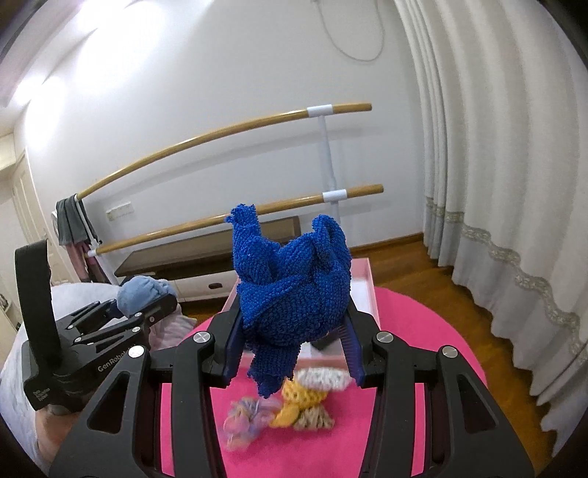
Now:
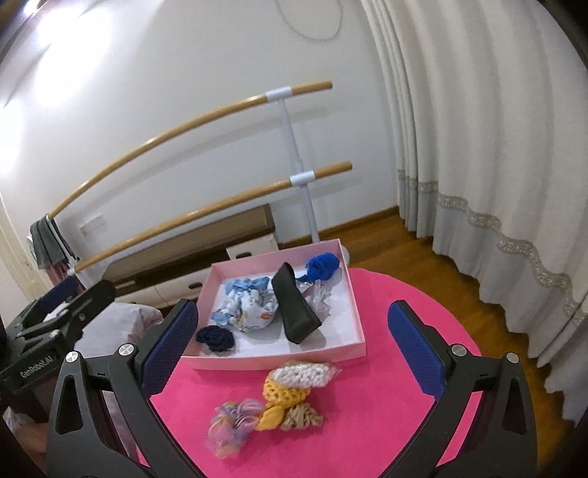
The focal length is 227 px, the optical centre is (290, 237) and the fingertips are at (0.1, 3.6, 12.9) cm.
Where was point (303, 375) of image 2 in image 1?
[325, 378]
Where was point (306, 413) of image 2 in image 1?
[320, 415]
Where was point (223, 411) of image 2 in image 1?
[242, 404]
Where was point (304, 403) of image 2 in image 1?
[319, 406]
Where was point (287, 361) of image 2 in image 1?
[310, 364]
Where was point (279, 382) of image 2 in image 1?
[301, 382]
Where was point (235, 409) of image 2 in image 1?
[254, 403]
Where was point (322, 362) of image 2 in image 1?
[343, 368]
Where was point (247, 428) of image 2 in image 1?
[262, 423]
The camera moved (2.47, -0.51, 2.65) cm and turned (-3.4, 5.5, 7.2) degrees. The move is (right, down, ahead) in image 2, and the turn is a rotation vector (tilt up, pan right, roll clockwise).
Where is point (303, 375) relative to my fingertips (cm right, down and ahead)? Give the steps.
Same point in image 1: (325, 378)
Lens distortion: too large to triangulate
Estimated depth ≈ 22.3 cm
Right of the camera ≈ 1.5 cm
Down from the camera ≈ 15.7 cm
From the fingertips = (right, down, depth) - fingertips = (1.5, 15.7, 22.3) - (0.1, 3.6, 12.9) = (1.4, 12.1, 9.4) cm
Would the fingertips close on that exact spot? no
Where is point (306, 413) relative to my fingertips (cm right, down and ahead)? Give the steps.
Same point in image 1: (320, 415)
Lens distortion: noticeable, but triangulation still works here
Corrected for the turn = (320, 415) rotated by (3.4, -5.5, -7.2) degrees = (317, 389)
Shift in y = 389 - 413 = -24 px
Pixels from centre = 389 - 237 = 152 px
Depth = (focal length * move down - pixels from centre * move ahead) / shift = (227 * (-0.51) - 152 * 2.65) / (-24) = (-115.77 - 402.8) / (-24) = -518.57 / (-24) = 21.6 cm
Right of the camera ≈ 1.9 cm
Down from the camera ≈ 21.5 cm
From the fingertips = (right, down, depth) - fingertips = (1.9, 21.5, 21.6) - (0.1, 3.6, 12.9) = (1.8, 17.9, 8.7) cm
Would the fingertips close on that exact spot? no
